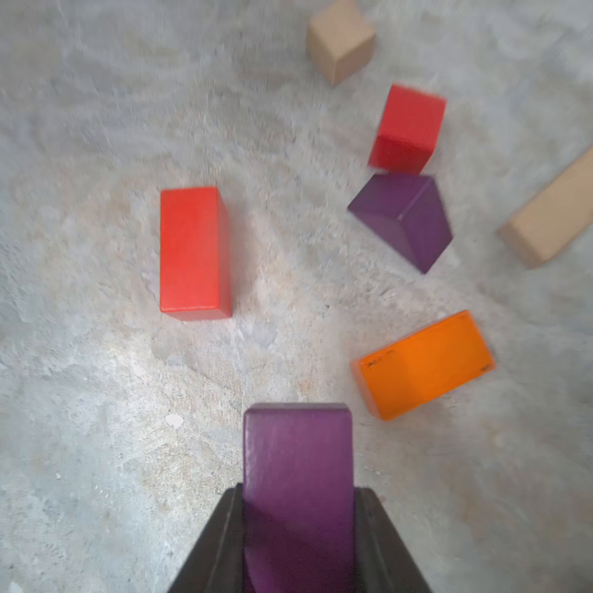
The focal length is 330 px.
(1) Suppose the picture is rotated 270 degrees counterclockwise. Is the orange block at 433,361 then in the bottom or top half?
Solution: Bottom.
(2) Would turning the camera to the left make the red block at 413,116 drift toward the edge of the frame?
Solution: Yes.
